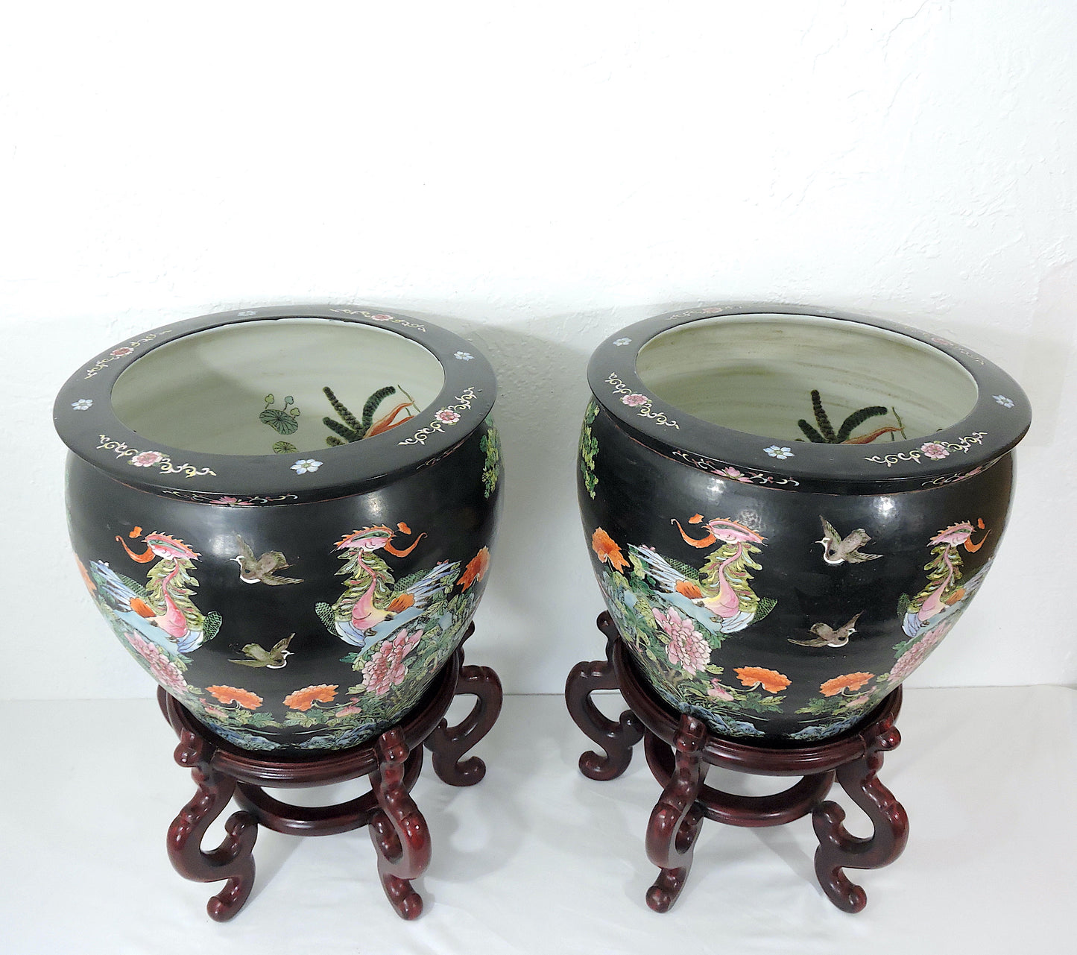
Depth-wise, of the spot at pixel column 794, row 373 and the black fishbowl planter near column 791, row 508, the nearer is the black fishbowl planter near column 791, row 508.
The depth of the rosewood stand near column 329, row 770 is 3.9 feet.
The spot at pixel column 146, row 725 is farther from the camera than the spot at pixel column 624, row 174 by 0.8 feet.
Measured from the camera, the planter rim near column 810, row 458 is 3.4 feet away.
